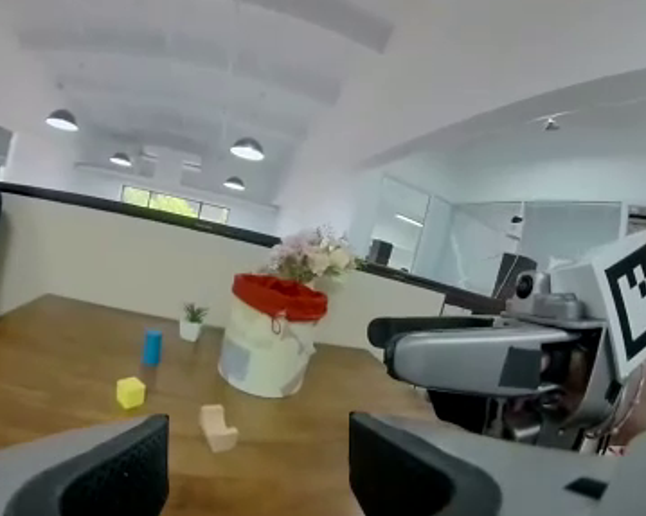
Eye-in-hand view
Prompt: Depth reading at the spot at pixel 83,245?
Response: about 55 centimeters

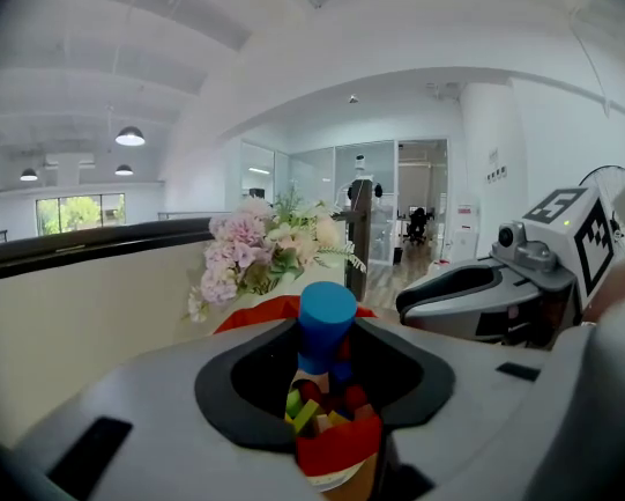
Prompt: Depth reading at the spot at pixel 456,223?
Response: about 205 centimeters

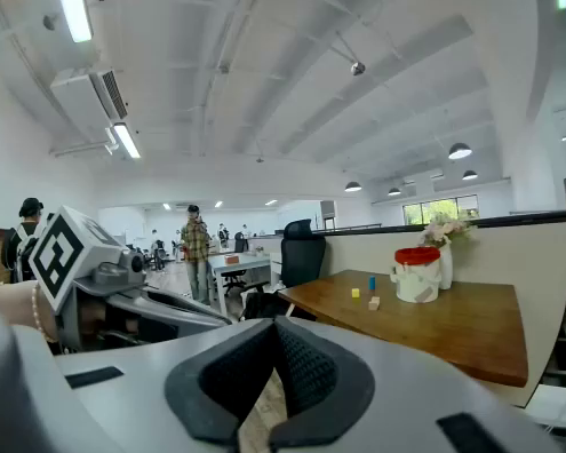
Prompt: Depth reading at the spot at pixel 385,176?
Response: about 583 centimeters

